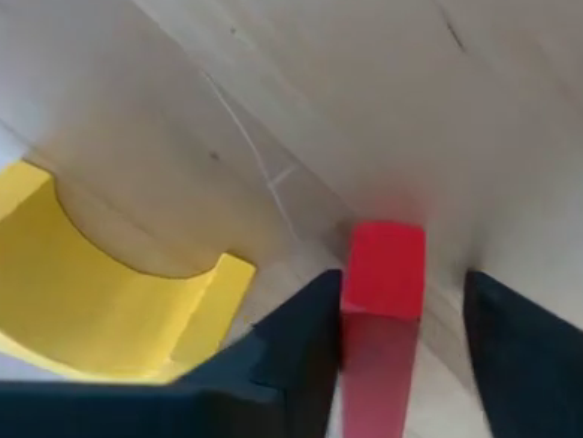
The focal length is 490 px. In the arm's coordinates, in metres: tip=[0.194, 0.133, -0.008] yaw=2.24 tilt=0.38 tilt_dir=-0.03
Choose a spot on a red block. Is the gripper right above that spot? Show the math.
Red block: at (383, 289)
Spot straight below the gripper: (400, 290)
Offset right in the image ≈ 0.000 m
Offset up in the image ≈ 0.016 m
Image right, in the arm's axes = (cos(yaw), sin(yaw)) = (cos(2.24), sin(2.24)) = (-0.620, 0.784)
Image up, in the arm's axes = (-sin(yaw), cos(yaw)) = (-0.784, -0.620)
Move = offset right × image right + offset up × image up = 0.000 × (-0.620, 0.784) + 0.016 × (-0.784, -0.620) = (-0.013, -0.010) m
Target = tip + move = (0.194, 0.133) + (-0.013, -0.010) = (0.181, 0.123) m
Distance to move = √((-0.013)² + (-0.010)²) = 0.016 m
Lined up (within 0.02 m)? 0.016 < 0.02, so yes
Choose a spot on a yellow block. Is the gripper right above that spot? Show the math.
Yellow block: at (27, 292)
Spot straight below the gripper: (400, 290)
Offset right in the image ≈ -0.076 m
Offset up in the image ≈ 0.005 m
Image right, in the arm's axes = (cos(yaw), sin(yaw)) = (cos(2.24), sin(2.24)) = (-0.620, 0.784)
Image up, in the arm's axes = (-sin(yaw), cos(yaw)) = (-0.784, -0.620)
Move = offset right × image right + offset up × image up = -0.076 × (-0.620, 0.784) + 0.005 × (-0.784, -0.620) = (0.043, -0.063) m
Target = tip + move = (0.194, 0.133) + (0.043, -0.063) = (0.237, 0.070) m
Distance to move = √(0.043² + (-0.063)²) = 0.076 m
Lined up (within 0.02 m)? 0.076 ≥ 0.02, so no
